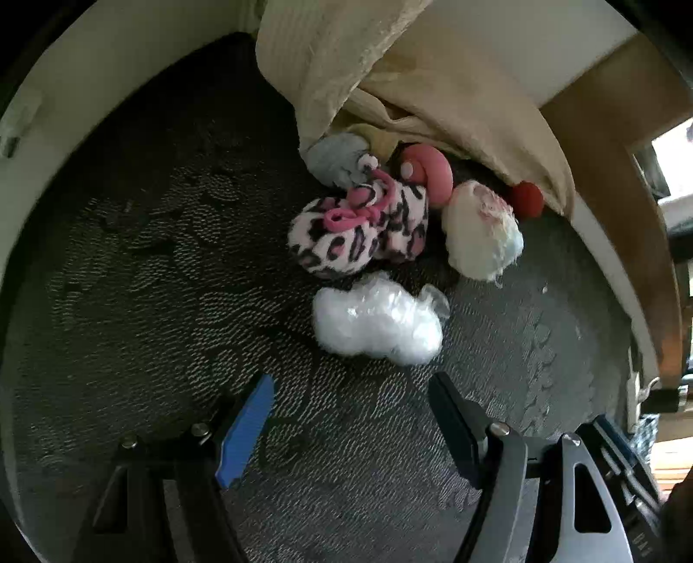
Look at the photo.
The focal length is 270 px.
**please estimate depth for the pink spotted plush located at (359,234)
In cm, please. Number only.**
12

**Taking 20 centimeters as the threshold, is the point at (187,253) beyond it from the camera?**
nope

**Compute the depth of the point at (560,392) in camera coordinates. In cm, please. Number only.**
21

**What's the camera depth reading for the dark carpet located at (173,259)? In cm, please. Number only.**
13

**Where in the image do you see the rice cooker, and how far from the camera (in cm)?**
no rice cooker in this image

